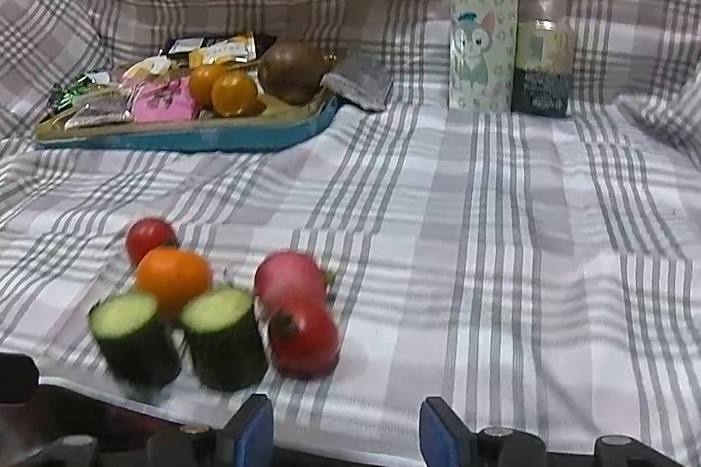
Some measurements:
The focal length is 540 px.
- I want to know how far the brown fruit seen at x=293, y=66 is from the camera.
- Around 44.7 centimetres
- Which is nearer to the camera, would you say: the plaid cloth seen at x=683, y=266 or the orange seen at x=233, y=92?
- The plaid cloth
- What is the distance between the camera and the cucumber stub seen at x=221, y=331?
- Around 22.5 centimetres
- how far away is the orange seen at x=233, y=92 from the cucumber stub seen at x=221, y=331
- Around 25.3 centimetres
